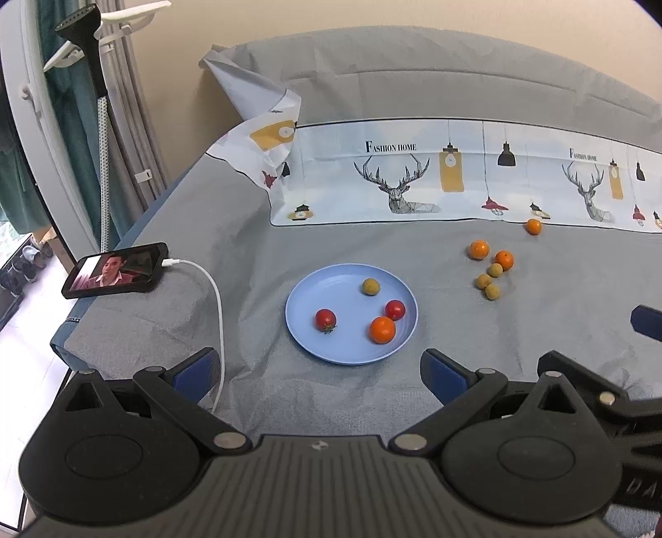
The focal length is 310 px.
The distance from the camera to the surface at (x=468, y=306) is 45.6 centimeters.
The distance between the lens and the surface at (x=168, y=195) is 48.9 centimeters.
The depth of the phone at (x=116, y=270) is 31.7 centimeters.
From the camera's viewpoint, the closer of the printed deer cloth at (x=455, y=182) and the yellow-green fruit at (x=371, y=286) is the yellow-green fruit.
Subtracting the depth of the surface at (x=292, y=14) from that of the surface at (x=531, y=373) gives -27.6 centimeters.
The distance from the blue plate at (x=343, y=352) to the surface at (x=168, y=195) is 40.2 centimeters.
